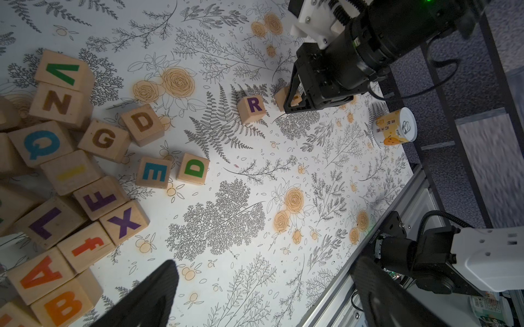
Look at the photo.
Tell the distance of the fingers tips to the small can seen at (395,125). (Unit: inches) Digits only.

17

